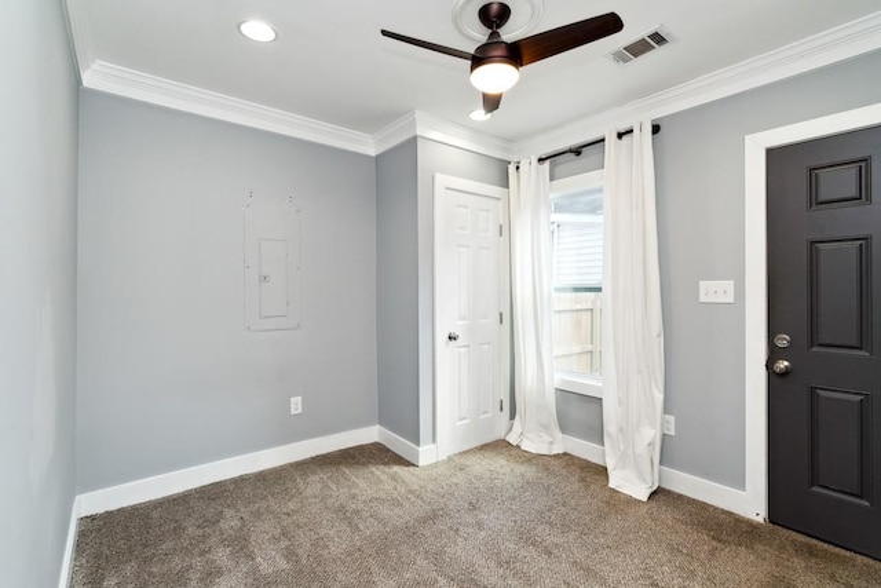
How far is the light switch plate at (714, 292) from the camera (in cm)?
248.3
